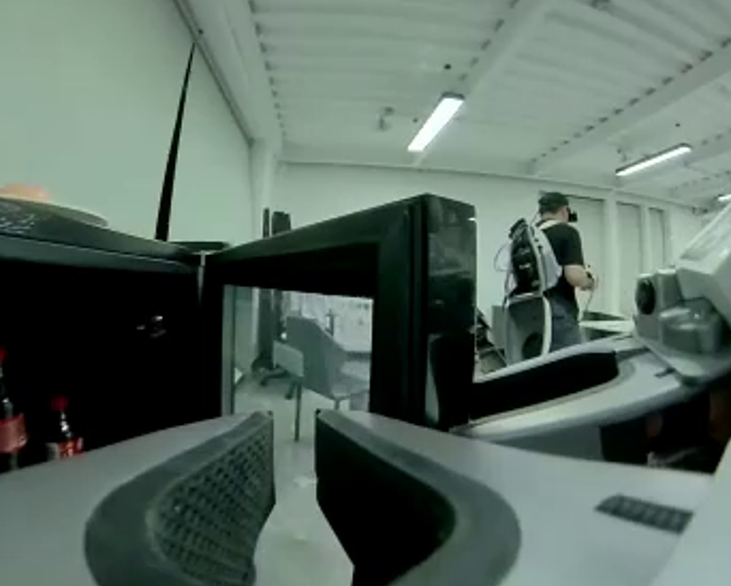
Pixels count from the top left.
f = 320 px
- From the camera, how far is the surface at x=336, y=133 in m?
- 3.86 m
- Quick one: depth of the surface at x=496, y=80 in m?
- 2.65 m
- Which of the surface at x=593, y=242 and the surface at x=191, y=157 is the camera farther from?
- The surface at x=593, y=242
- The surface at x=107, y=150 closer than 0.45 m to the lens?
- No
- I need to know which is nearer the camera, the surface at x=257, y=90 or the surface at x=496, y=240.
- The surface at x=257, y=90
